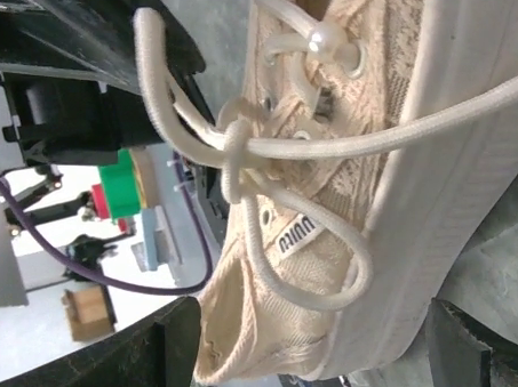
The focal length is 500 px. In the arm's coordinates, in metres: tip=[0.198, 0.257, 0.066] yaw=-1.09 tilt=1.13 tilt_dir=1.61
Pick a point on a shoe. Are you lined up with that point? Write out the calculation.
Shoe: pixel (372, 144)
Where the gripper would land, going straight down: (324, 304)
Gap right in the image ≈ 0.019 m
Gap up in the image ≈ 0.053 m
Image right, in the arm's axes = (cos(yaw), sin(yaw)) = (cos(-1.09), sin(-1.09)) = (0.462, -0.887)
Image up, in the arm's axes = (-sin(yaw), cos(yaw)) = (0.887, 0.462)
Move = gap right × image right + gap up × image up = 0.019 × (0.462, -0.887) + 0.053 × (0.887, 0.462) = (0.056, 0.008) m
Goal = tip + move = (0.198, 0.257) + (0.056, 0.008) = (0.254, 0.265) m
Length of the move = √(0.056² + 0.008²) = 0.057 m
Lined up (within 0.02 m)? 0.057 ≥ 0.02, so no
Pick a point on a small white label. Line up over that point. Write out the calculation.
Small white label: pixel (304, 230)
Where the gripper would land, going straight down: (324, 304)
Gap right in the image ≈ -0.007 m
Gap up in the image ≈ 0.023 m
Image right, in the arm's axes = (cos(yaw), sin(yaw)) = (cos(-1.09), sin(-1.09)) = (0.462, -0.887)
Image up, in the arm's axes = (-sin(yaw), cos(yaw)) = (0.887, 0.462)
Move = gap right × image right + gap up × image up = -0.007 × (0.462, -0.887) + 0.023 × (0.887, 0.462) = (0.017, 0.017) m
Goal = tip + move = (0.198, 0.257) + (0.017, 0.017) = (0.215, 0.274) m
Length of the move = √(0.017² + 0.017²) = 0.024 m
Lined up before moving (within 0.02 m)? 0.024 ≥ 0.02, so no
